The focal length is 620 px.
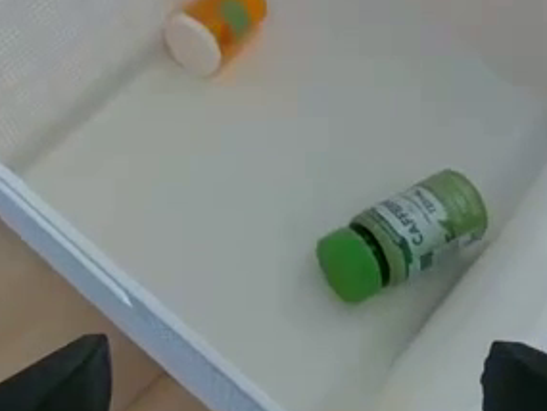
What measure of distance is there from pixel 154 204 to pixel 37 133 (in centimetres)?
8.9

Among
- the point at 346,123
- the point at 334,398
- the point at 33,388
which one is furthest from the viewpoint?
the point at 346,123

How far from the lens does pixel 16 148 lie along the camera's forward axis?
390 millimetres

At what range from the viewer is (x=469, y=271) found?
40.3cm

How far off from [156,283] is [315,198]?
4.75 inches

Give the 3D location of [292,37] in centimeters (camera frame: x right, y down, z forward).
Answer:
(1.3, -12.5, 47.9)

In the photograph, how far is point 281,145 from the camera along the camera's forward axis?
437 millimetres

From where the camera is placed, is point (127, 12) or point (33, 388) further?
point (127, 12)

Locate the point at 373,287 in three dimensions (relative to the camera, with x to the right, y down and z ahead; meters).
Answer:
(0.058, 0.049, 0.368)

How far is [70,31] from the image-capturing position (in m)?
0.379

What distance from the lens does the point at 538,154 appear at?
46.0cm

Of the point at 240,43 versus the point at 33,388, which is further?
the point at 240,43

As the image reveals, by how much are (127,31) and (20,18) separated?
0.096 metres

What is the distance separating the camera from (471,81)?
0.481 m

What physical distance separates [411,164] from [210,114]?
0.145m

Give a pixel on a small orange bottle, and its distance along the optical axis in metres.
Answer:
[212,24], 0.436 metres

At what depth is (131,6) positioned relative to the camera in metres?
0.418

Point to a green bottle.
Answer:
(402, 237)

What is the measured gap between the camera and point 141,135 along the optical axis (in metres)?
0.428
